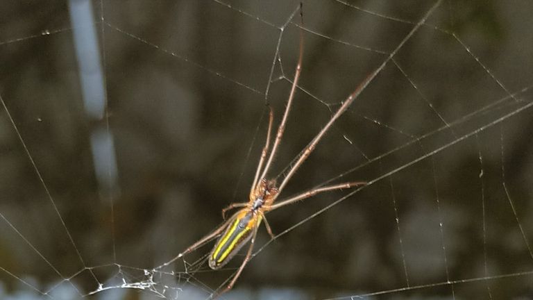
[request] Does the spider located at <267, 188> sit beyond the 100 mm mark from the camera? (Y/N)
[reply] N
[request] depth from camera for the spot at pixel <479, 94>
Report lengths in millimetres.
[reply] 80
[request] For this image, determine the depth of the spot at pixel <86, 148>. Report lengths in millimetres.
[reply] 93
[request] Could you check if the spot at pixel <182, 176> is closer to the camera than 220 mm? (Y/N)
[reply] Y
